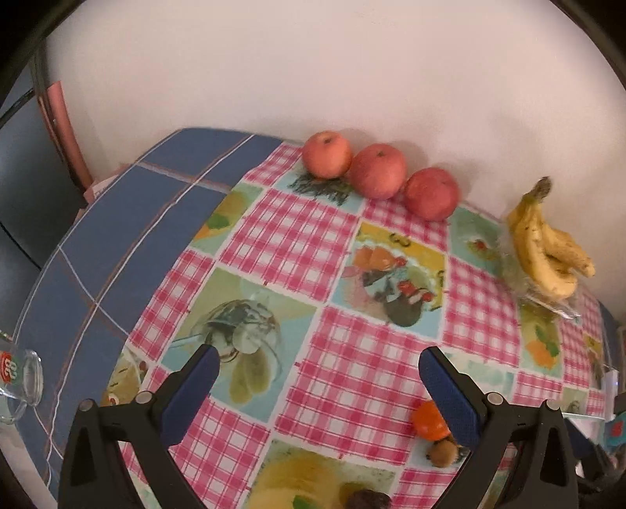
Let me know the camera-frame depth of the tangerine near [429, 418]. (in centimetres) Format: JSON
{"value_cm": 15.3}
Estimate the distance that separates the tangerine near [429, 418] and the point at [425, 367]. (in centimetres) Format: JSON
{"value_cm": 9.9}
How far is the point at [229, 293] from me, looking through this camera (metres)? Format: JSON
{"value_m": 0.222}
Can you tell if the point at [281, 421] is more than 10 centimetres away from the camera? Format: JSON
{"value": true}
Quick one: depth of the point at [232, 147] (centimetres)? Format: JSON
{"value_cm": 35.8}
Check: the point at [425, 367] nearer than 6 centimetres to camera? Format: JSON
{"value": false}
